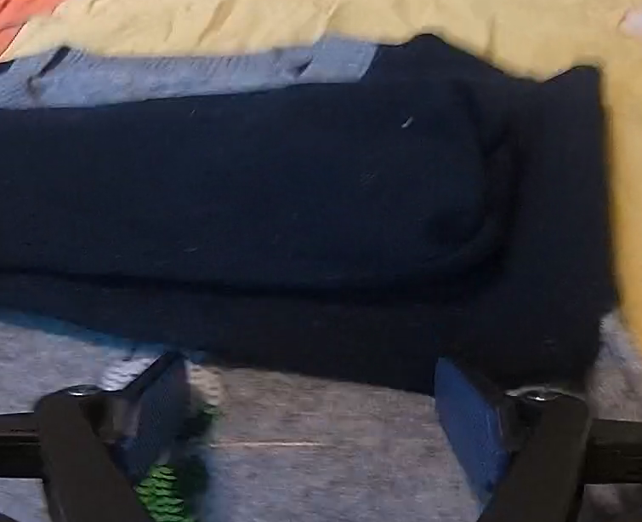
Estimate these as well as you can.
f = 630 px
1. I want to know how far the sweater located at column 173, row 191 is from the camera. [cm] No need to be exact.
~20 cm
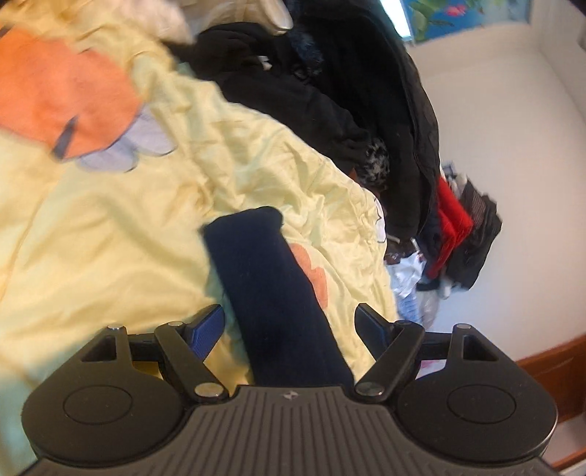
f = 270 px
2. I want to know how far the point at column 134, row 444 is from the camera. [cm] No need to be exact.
~4 cm
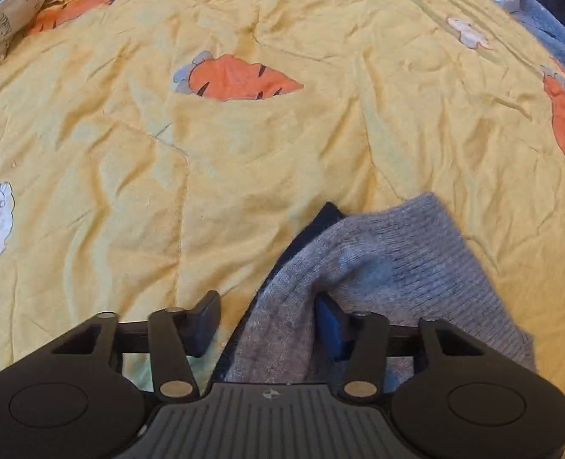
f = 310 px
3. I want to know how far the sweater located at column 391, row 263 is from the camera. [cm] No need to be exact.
~14 cm
